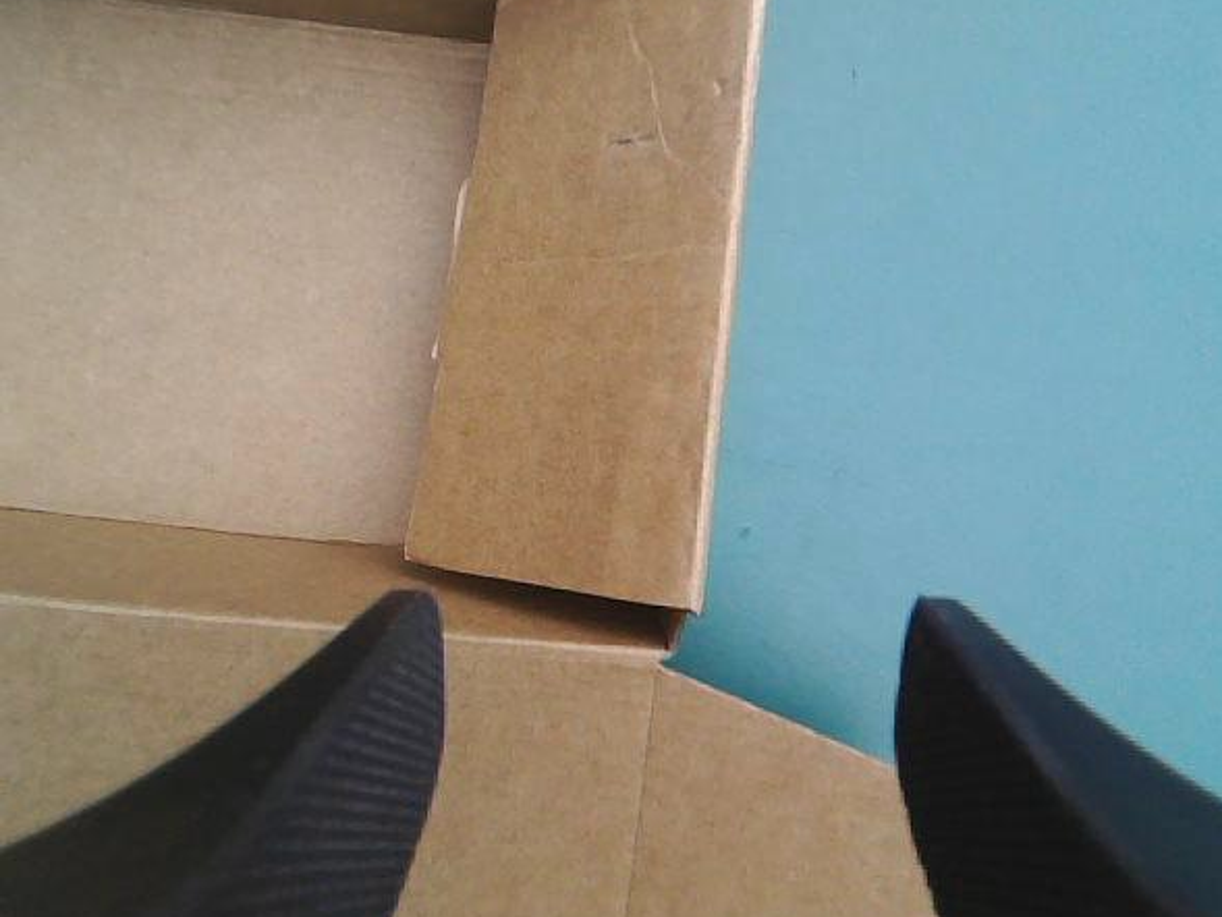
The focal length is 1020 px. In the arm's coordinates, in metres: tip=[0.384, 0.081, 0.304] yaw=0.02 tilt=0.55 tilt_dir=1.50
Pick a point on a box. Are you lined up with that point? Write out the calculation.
Box: at (233, 181)
Spot straight below the gripper: (622, 617)
Offset right in the image ≈ -0.134 m
Offset up in the image ≈ 0.142 m
Image right, in the arm's axes = (cos(yaw), sin(yaw)) = (cos(0.02), sin(0.02)) = (1.000, 0.020)
Image up, in the arm's axes = (-sin(yaw), cos(yaw)) = (-0.020, 1.000)
Move = offset right × image right + offset up × image up = -0.134 × (1.000, 0.020) + 0.142 × (-0.020, 1.000) = (-0.137, 0.139) m
New position = tip + move = (0.384, 0.081) + (-0.137, 0.139) = (0.247, 0.220) m
Length of the move = √((-0.137)² + 0.139²) = 0.195 m
Lined up (within 0.02 m)? 0.195 ≥ 0.02, so no
